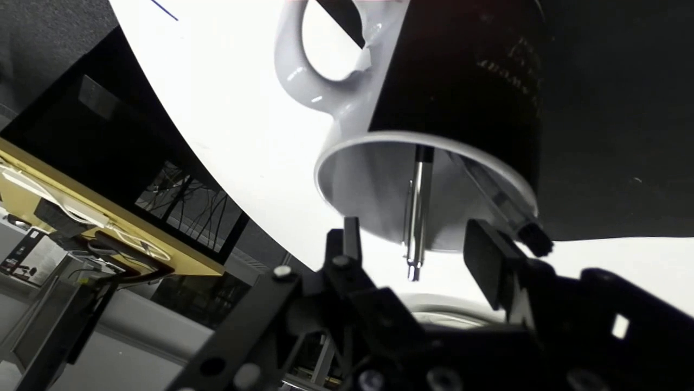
<question>Work out which of the black mug at (460, 81) and the point at (300, 147) is closer to the camera.</question>
<answer>Should be the black mug at (460, 81).</answer>
<question>How far away from the viewer does the point at (152, 27) sit? Answer in centimetres.</question>
<answer>It's 28.5 cm away.</answer>
<question>Checking: how far is the point at (582, 102) from my camera right now? Answer in centimetres.</question>
<answer>Depth: 20.1 cm.</answer>
<question>Range to the point at (331, 182)? Answer in centimetres.</question>
<answer>The depth is 16.7 cm.</answer>
<question>Of the point at (459, 43) and the point at (556, 86), which lies nearer to the camera?</question>
<answer>Going with the point at (459, 43).</answer>
<question>In this picture, how far from the camera is the point at (591, 120)? Answer in centimetres.</question>
<answer>Its depth is about 20.8 cm.</answer>
